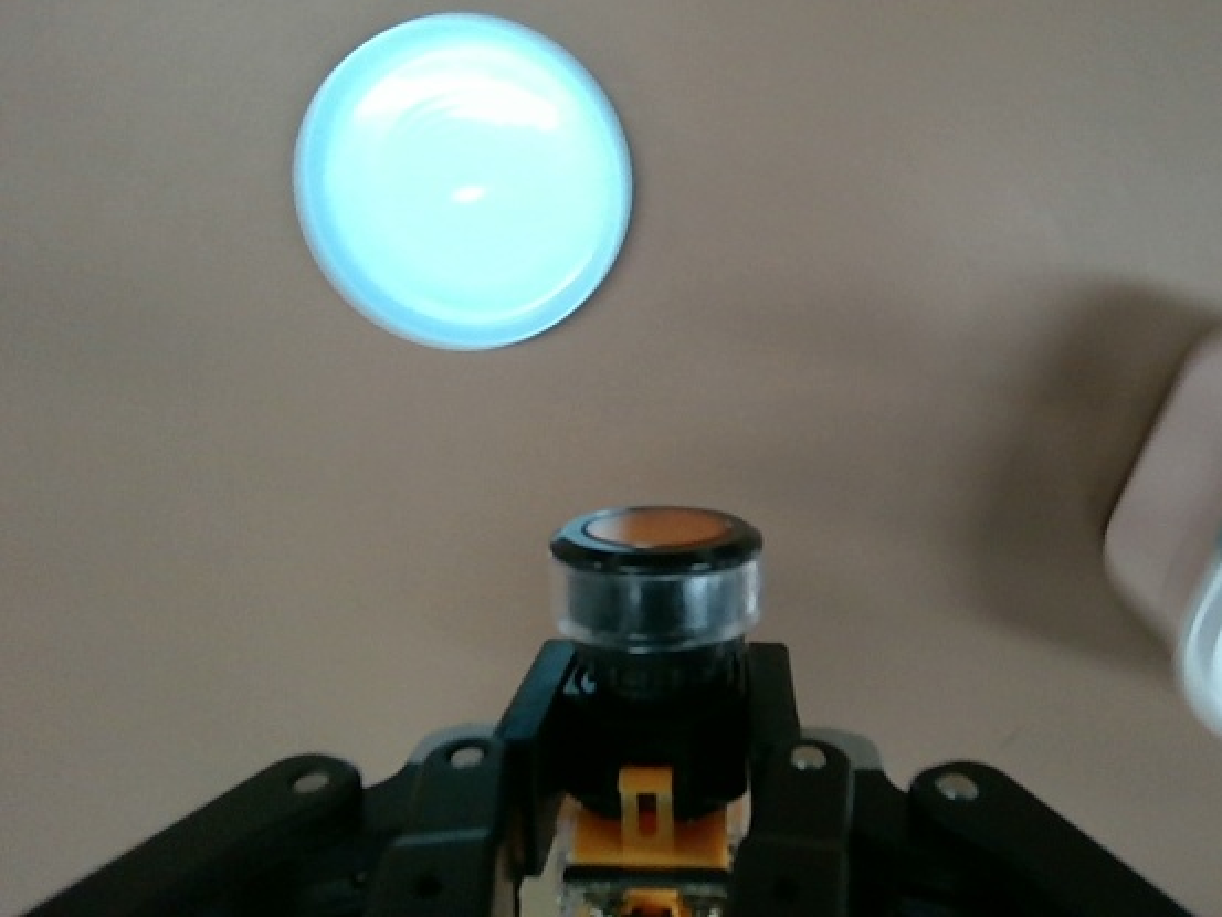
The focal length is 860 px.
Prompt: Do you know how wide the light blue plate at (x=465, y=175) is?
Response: 19.2 cm

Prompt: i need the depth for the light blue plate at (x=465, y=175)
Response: 50.3 cm

